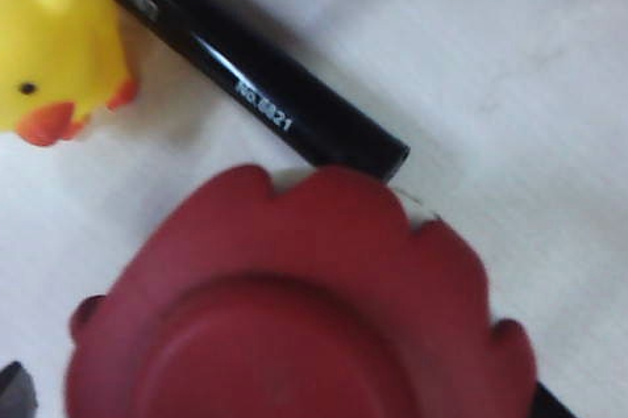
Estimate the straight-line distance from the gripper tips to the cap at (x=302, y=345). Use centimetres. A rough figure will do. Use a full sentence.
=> Distance from the claw tips to the cap at (x=302, y=345) is estimated at 3 cm.
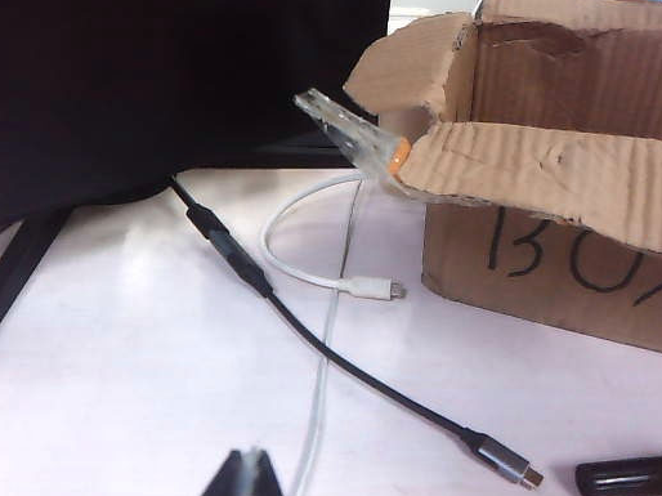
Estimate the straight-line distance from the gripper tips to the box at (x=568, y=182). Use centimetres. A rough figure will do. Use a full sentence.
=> Distance from the claw tips to the box at (x=568, y=182) is estimated at 19 cm.
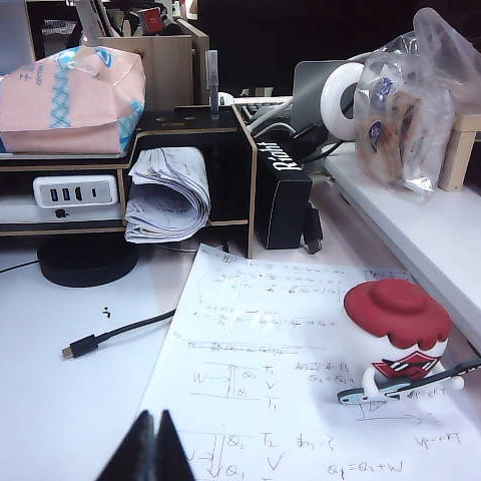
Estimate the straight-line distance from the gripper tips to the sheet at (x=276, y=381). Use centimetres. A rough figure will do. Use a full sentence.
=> Distance from the claw tips to the sheet at (x=276, y=381) is estimated at 24 cm.
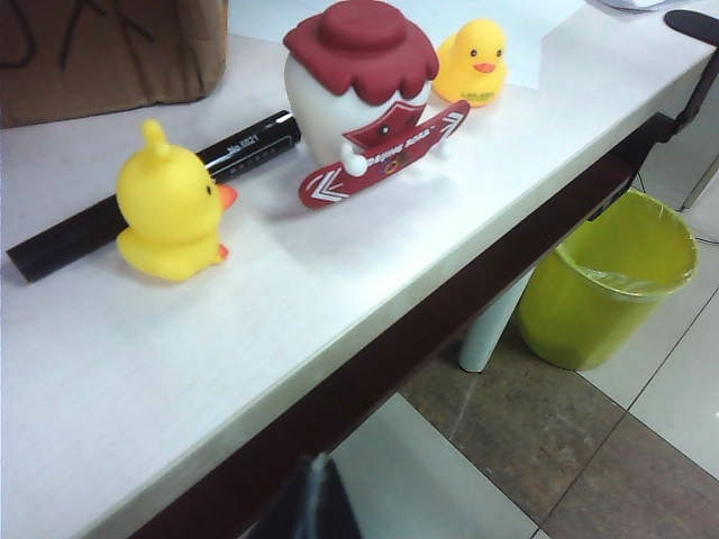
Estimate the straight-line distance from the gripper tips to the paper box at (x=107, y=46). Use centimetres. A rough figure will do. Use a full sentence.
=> Distance from the claw tips to the paper box at (x=107, y=46) is estimated at 24 cm.
